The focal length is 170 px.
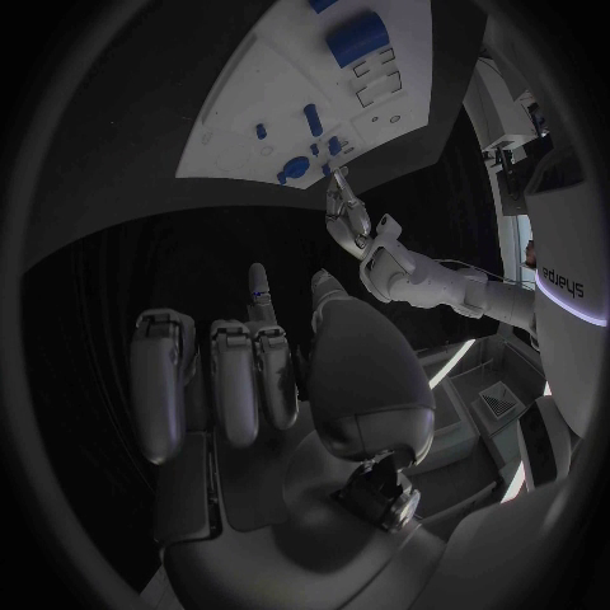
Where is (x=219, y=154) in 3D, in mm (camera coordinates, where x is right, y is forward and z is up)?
(-133, 220, 197)

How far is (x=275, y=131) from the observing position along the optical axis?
21.0cm

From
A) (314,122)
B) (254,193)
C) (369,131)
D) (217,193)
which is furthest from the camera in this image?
(254,193)

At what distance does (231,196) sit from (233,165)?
0.402 feet

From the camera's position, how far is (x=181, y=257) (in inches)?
26.06

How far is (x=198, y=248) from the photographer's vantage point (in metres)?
0.67

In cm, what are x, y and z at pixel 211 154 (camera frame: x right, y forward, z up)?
(-14.3, 21.2, 19.3)

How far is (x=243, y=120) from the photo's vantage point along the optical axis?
0.16 m

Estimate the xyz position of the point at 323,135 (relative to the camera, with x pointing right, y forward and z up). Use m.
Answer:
(0.044, 0.263, 0.258)

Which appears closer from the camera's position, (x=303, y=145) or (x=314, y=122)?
(x=314, y=122)

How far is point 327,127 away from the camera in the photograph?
9.58 inches

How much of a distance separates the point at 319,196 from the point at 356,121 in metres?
0.39

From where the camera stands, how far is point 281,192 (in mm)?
472

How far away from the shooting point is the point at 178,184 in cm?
23.8

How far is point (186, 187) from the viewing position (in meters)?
0.26

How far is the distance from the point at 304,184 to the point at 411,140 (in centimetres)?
33.1

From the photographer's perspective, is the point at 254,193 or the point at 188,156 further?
the point at 254,193

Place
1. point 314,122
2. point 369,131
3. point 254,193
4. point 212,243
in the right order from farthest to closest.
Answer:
point 212,243
point 254,193
point 369,131
point 314,122

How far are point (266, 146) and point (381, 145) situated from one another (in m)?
0.31

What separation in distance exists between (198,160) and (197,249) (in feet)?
1.79

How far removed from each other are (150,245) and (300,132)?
0.81 meters

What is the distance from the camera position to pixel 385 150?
14.52 inches

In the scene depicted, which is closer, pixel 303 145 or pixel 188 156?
pixel 188 156
